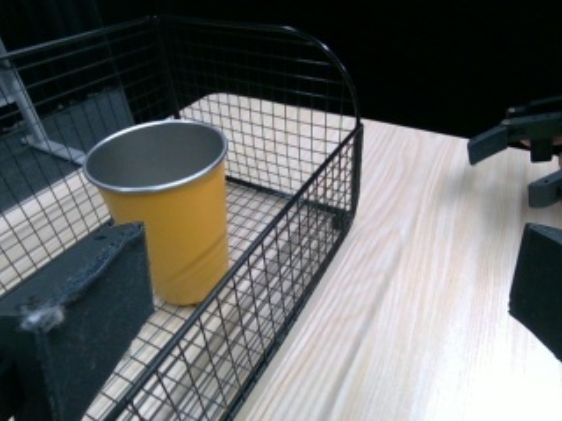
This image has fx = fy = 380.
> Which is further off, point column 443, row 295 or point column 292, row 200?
Point column 443, row 295
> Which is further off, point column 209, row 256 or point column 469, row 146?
Point column 469, row 146
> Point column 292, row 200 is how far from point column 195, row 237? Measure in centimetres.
6 cm
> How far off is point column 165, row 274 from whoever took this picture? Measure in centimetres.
26 cm
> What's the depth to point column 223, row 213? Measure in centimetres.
26 cm
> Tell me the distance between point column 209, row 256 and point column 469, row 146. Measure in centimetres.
26 cm
